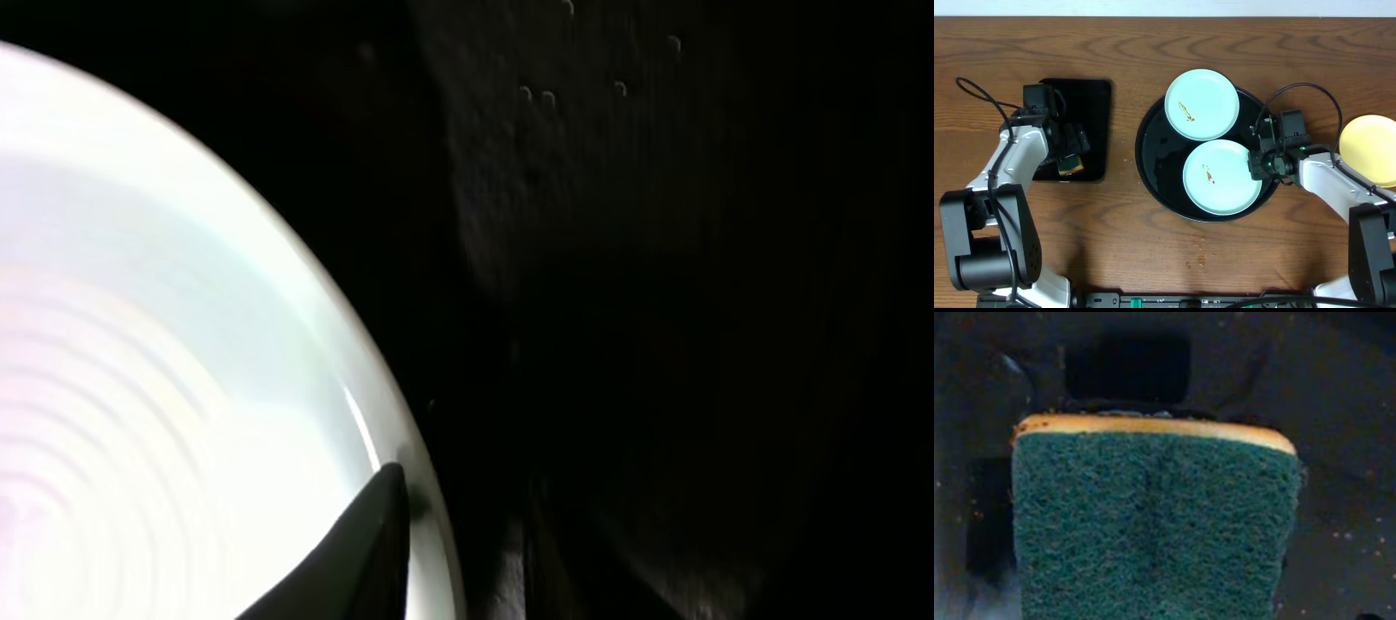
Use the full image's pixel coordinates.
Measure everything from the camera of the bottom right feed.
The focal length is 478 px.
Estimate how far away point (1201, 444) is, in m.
0.09
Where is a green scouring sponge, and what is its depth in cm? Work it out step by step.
Position in the image: (1154, 590)
Edge pixels: (1019, 573), (1280, 573)
Apparent size = 1280 - 1019 = 261 px
Physical size ~ 5.4 cm
Depth = focal length * physical size / apparent size = 478 * 5.4 / 261 = 9.9 cm
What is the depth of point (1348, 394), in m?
0.12
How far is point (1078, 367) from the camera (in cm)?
11.4
